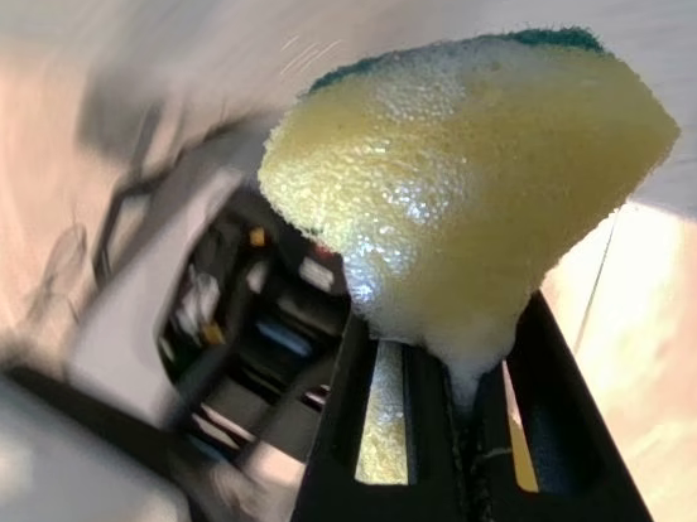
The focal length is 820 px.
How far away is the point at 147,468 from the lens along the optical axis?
0.450 meters

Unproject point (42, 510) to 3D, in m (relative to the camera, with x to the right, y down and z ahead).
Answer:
(-0.139, 0.114, 0.370)

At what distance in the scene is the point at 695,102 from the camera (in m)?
0.279

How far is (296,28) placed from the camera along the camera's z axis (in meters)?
0.312

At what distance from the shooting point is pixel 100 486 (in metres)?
0.411

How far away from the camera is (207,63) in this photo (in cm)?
32.7

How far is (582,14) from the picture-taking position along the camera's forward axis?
11.07 inches

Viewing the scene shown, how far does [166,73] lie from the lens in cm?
33.5

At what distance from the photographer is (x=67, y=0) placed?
336mm

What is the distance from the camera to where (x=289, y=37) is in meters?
0.314
